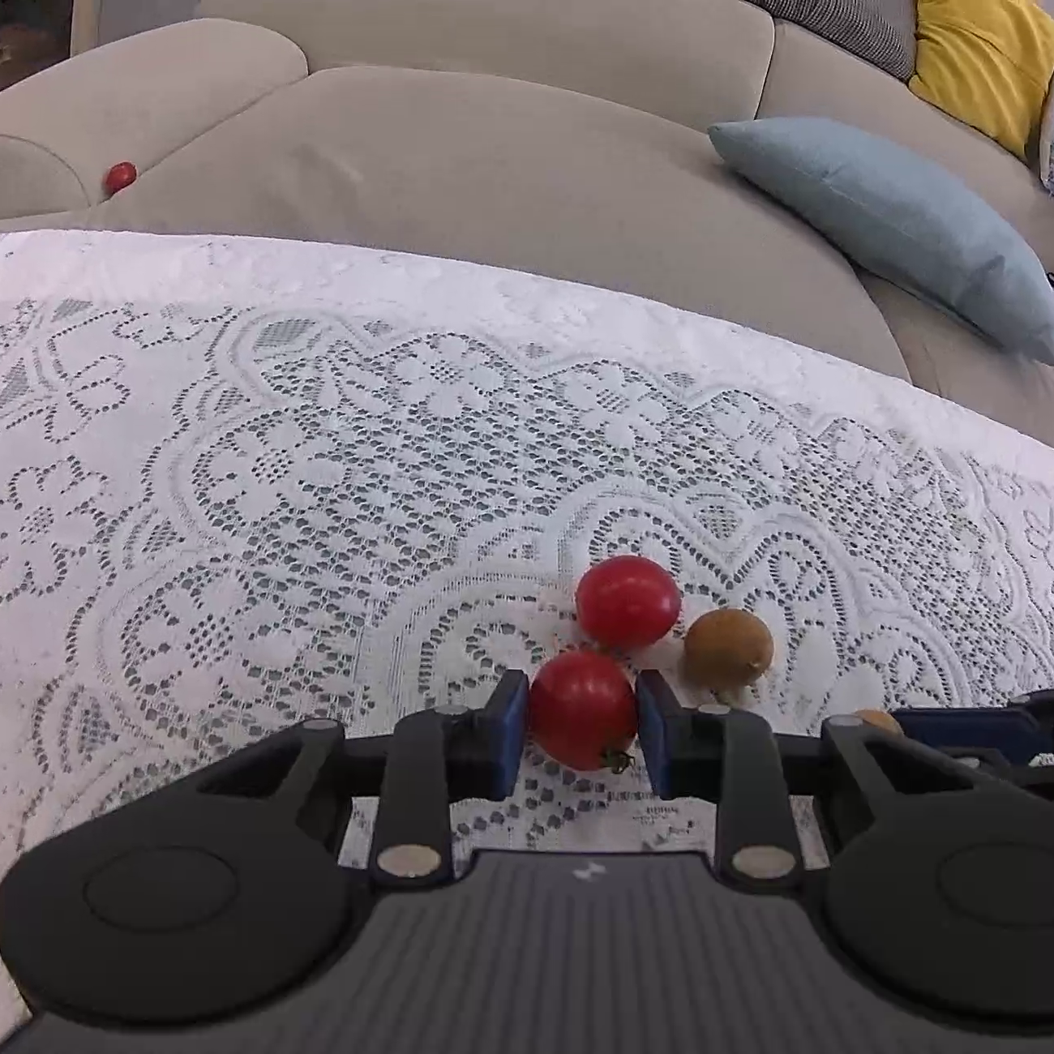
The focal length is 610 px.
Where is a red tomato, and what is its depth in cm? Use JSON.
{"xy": [582, 709], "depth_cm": 14.1}
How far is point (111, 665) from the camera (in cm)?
13.8
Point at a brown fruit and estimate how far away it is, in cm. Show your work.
Location: (728, 649)
Edge pixels: (723, 694), (732, 609)
Size in pixels = √((732 − 723)² + (694 − 609)²) = 85 px
True size ≈ 2.8 cm
Depth = focal length × true size ÷ size in pixels = 610 × 2.8 ÷ 85 = 20.1 cm
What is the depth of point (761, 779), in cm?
7.9
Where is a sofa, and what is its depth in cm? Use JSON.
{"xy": [506, 155], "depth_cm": 44.3}
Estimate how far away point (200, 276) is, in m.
0.26
